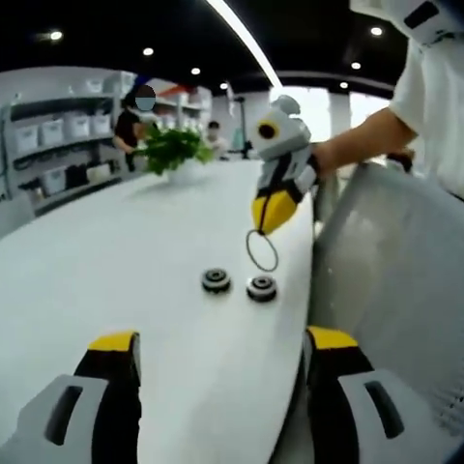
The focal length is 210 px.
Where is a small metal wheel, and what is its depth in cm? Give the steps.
Pixel: (261, 287)
Opposite edges: (246, 289), (276, 289)
Size in pixels = 276 − 246 = 30 px
True size ≈ 4.0 cm
Depth = focal length × true size / size in pixels = 210 × 4.0 / 30 = 28.0 cm
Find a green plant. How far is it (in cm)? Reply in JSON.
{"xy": [170, 147], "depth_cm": 83.1}
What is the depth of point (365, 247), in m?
0.231
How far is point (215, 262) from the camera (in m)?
0.354
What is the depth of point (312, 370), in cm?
7.4
